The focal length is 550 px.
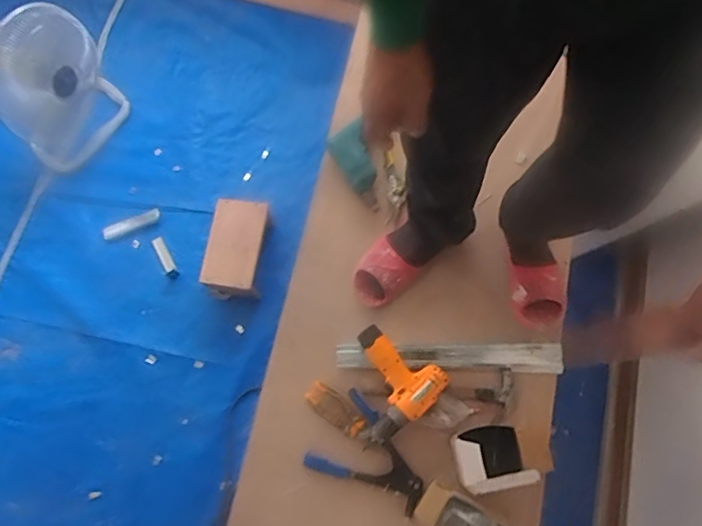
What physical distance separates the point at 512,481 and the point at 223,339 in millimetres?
1132

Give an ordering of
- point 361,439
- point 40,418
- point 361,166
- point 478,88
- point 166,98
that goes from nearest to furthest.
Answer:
point 478,88
point 361,439
point 361,166
point 40,418
point 166,98

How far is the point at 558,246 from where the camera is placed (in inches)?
45.03

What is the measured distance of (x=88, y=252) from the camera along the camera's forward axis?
1.891m

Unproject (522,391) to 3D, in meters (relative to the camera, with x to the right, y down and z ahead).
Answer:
(0.345, 0.260, 1.107)

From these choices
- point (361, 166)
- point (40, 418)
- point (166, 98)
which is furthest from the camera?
point (166, 98)

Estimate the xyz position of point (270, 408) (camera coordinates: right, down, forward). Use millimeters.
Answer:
(-164, 295, 1118)

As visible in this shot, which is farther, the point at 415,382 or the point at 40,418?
the point at 40,418

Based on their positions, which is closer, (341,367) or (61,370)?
(341,367)

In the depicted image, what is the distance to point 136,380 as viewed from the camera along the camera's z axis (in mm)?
1757

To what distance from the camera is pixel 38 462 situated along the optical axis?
164.9 cm

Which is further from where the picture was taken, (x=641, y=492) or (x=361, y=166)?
(x=641, y=492)

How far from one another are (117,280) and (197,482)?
28.07 inches

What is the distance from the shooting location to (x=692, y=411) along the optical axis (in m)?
1.392

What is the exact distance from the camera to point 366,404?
110.1 cm

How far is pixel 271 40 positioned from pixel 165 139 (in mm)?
548

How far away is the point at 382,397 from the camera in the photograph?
3.608 ft

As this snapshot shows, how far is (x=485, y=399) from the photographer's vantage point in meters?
1.102

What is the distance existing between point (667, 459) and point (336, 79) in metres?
1.568

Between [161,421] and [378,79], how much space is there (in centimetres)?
146.2

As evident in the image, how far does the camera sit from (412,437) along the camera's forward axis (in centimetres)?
110.0

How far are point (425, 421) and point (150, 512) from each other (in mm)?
1024

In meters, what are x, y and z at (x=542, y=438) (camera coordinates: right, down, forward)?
(0.366, 0.336, 1.051)
